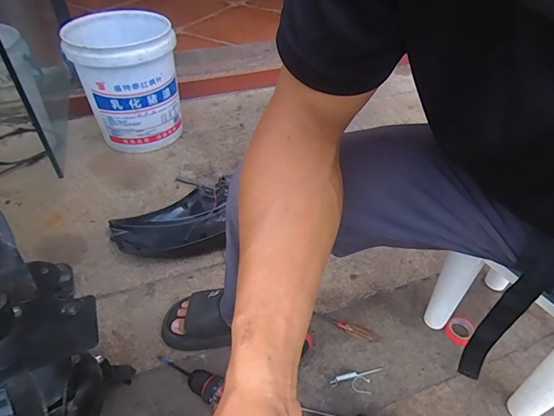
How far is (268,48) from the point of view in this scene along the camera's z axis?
59.70 inches

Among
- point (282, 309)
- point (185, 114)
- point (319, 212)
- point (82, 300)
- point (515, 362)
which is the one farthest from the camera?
point (185, 114)

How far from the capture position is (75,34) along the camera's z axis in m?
1.018

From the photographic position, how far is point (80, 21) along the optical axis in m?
1.026

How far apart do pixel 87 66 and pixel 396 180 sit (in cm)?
87.4

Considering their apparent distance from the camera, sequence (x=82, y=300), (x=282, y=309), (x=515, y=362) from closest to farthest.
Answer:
(x=282, y=309) < (x=82, y=300) < (x=515, y=362)

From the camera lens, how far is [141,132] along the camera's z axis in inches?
43.93

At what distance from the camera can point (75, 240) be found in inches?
35.62

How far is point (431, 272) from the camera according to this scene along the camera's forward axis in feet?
2.817

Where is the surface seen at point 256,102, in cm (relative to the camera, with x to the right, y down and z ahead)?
(-7.4, -38.7, 139.9)

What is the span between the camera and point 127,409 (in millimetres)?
651

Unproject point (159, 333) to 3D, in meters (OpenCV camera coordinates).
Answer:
(-0.231, 0.246, 0.748)

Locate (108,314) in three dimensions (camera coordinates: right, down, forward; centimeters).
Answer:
(-34.0, 21.5, 77.2)

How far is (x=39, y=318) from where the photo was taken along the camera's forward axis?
13.74 inches

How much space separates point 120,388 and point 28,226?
49.8 centimetres

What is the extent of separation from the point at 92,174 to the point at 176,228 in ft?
1.125

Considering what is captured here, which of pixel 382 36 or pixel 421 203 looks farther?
pixel 421 203

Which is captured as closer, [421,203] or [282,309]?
[282,309]

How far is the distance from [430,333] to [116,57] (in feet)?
3.144

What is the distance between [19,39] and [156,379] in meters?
0.924

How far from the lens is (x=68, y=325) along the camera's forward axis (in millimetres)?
371

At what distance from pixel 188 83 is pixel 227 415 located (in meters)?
1.273
